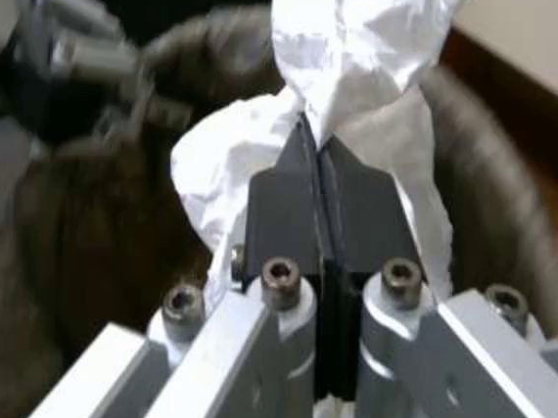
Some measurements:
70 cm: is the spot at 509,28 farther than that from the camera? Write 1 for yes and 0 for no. 0
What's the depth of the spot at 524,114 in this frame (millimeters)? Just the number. 854
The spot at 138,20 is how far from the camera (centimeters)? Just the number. 64.9
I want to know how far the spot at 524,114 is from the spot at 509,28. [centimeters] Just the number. 40.1
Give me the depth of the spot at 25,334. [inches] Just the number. 9.3
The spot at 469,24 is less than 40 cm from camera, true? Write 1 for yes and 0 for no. 0
